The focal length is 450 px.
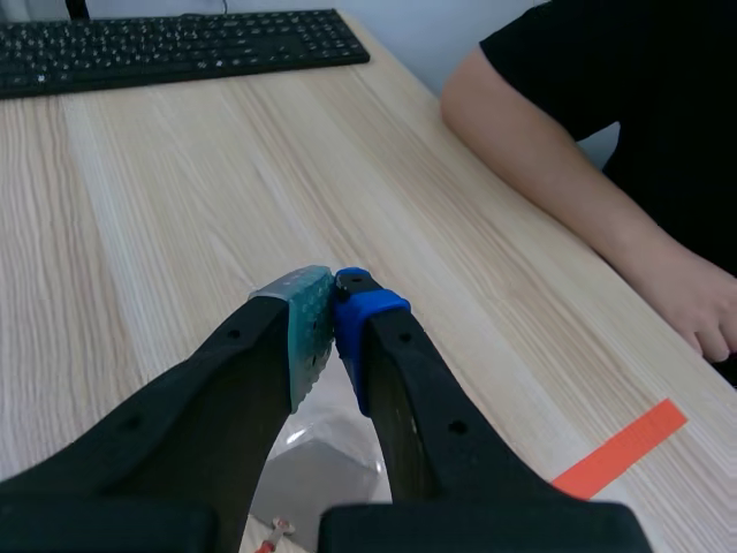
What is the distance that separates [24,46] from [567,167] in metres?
0.564

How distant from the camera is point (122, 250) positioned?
1.113 ft

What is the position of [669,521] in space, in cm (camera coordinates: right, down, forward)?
(18.8, 15.8, 28.4)

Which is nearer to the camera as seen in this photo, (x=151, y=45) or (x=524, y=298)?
(x=524, y=298)

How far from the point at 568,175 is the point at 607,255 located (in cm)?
8.5

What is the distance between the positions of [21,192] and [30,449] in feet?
0.708

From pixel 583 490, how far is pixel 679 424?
0.104 metres

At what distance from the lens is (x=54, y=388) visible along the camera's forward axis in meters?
0.270

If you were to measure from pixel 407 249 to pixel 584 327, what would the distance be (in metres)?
0.160

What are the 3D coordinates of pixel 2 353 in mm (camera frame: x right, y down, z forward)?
(-233, 49, 278)

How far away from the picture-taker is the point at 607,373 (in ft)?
1.134

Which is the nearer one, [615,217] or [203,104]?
[615,217]

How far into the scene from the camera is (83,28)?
495 mm

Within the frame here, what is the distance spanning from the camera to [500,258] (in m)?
0.402

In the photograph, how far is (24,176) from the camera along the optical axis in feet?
1.204

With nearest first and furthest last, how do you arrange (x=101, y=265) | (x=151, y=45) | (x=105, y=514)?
(x=105, y=514) → (x=101, y=265) → (x=151, y=45)

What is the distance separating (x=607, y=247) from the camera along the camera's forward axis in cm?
42.1

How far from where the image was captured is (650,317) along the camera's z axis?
389 millimetres

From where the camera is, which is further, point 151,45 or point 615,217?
point 151,45

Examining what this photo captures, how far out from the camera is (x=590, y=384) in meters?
0.337

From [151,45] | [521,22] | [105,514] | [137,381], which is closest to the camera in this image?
[105,514]

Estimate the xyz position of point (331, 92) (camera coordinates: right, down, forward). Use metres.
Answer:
(-0.052, -0.209, 0.518)

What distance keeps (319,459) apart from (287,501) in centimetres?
2.9
